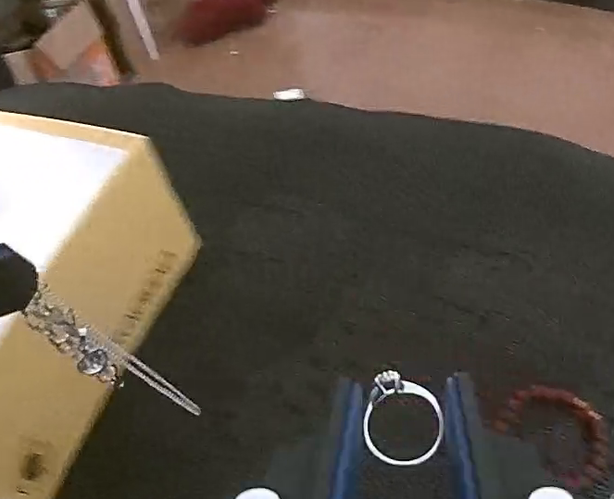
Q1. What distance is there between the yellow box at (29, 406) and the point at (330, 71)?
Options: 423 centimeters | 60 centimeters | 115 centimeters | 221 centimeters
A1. 115 centimeters

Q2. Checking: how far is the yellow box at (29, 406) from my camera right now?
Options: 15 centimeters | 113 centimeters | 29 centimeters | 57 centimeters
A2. 29 centimeters

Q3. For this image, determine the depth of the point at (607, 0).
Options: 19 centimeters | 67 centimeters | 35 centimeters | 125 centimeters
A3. 125 centimeters

